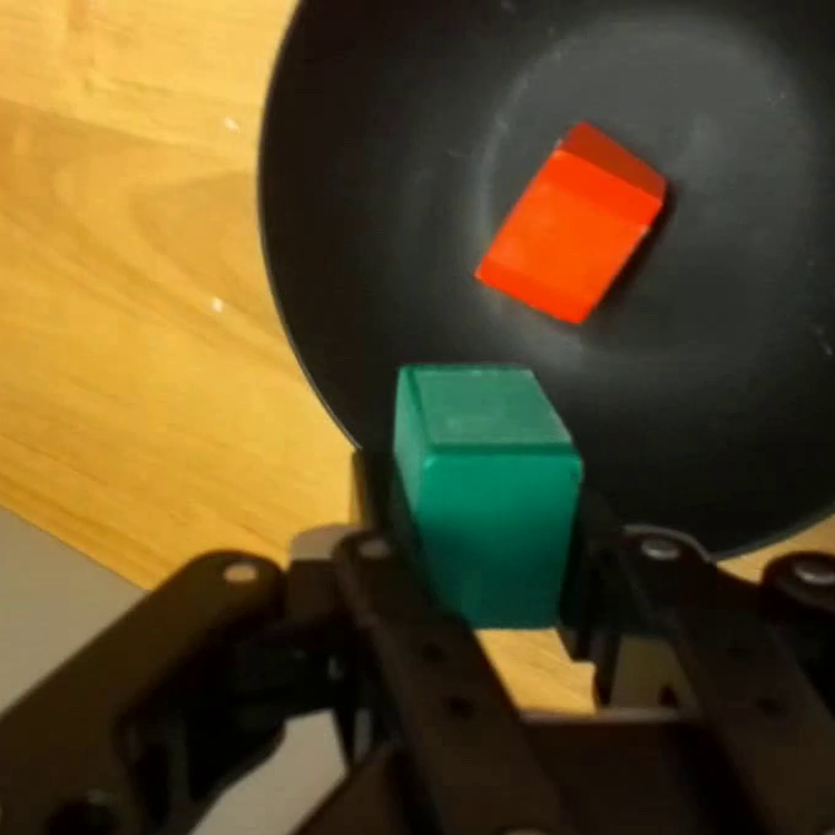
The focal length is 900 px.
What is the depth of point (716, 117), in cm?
24.2
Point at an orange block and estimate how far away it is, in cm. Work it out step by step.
Position in the image: (570, 235)
Endpoints: (522, 302), (629, 153)
Size in the image = √((629 - 522)² + (302 - 153)²) = 183 px
Physical size ≈ 4.9 cm
Distance from the camera = focal length · physical size / size in the image = 900 · 4.9 / 183 = 24.1 cm
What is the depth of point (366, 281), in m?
0.280
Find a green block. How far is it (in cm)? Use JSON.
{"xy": [501, 529], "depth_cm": 14.0}
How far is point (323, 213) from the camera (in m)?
0.270
